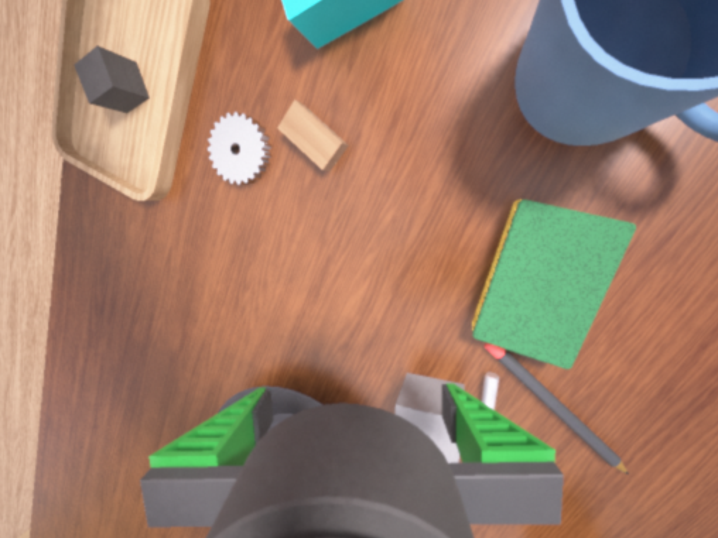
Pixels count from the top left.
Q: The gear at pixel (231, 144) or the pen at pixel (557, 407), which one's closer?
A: pen
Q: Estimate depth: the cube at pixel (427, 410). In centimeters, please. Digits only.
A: 21.4
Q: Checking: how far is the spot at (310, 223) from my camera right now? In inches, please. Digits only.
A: 10.3
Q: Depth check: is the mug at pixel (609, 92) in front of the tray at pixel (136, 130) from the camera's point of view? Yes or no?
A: Yes.
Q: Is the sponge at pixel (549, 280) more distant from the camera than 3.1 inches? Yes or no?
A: Yes.
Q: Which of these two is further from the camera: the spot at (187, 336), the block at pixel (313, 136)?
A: spot at (187, 336)
